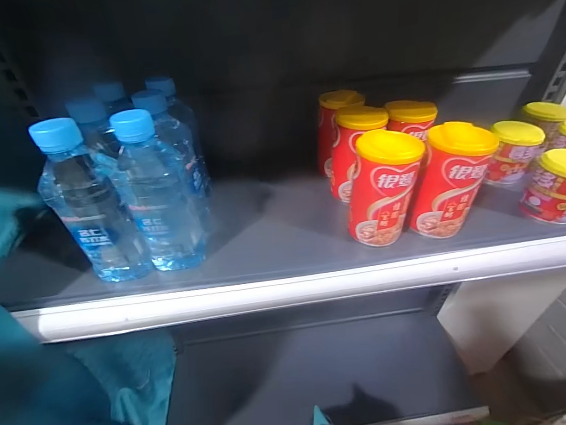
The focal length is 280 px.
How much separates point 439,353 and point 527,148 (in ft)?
2.529

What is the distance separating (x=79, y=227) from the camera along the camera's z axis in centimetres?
26.8

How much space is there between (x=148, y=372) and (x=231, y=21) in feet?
2.719

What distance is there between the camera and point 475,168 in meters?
0.284

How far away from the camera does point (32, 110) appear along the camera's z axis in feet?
1.396

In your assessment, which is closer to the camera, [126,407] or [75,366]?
[75,366]

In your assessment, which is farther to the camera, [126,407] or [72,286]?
[126,407]

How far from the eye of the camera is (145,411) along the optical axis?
75.0cm

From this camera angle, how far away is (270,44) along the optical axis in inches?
21.40

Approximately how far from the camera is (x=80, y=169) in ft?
0.816

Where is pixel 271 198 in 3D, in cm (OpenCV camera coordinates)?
(-1.8, -2.1, 44.2)

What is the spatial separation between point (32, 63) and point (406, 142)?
0.538 meters

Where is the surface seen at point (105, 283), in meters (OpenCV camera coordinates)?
(-0.200, 0.079, 0.317)

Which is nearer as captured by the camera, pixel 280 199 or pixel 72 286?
pixel 72 286

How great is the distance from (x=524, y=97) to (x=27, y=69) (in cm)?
85.0

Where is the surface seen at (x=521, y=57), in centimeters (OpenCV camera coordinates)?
(42.5, -27.7, 50.3)

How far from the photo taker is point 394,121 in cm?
35.5

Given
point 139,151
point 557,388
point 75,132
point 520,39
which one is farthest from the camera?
point 557,388

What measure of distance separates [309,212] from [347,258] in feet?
0.290

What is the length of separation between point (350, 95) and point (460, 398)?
97.8 cm

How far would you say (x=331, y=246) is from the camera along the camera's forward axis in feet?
1.289

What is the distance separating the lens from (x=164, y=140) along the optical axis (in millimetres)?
309

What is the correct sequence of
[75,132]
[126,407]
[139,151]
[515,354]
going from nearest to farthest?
[75,132] < [139,151] < [126,407] < [515,354]
